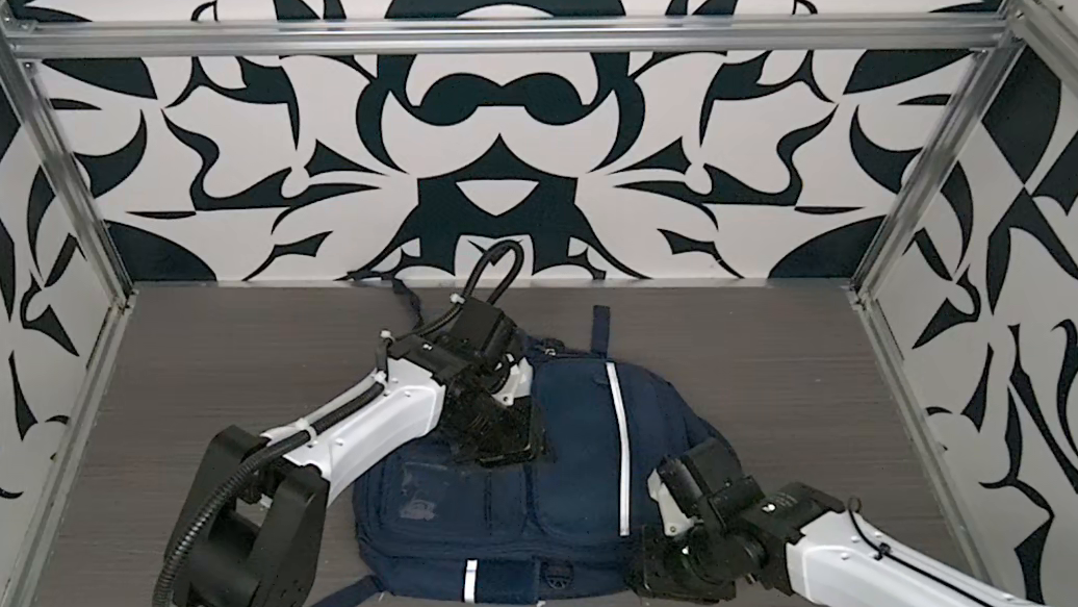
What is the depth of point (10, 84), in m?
0.989
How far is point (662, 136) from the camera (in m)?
1.100
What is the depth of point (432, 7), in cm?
95.9
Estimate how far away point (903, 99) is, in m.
1.052
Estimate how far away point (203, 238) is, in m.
1.221
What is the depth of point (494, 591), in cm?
88.1
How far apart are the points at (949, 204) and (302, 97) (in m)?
0.903
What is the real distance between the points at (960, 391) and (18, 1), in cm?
129.0
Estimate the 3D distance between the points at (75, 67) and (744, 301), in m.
1.017
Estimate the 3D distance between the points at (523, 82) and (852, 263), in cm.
63.7
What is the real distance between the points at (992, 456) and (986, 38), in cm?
51.7
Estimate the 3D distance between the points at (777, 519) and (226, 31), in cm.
83.1
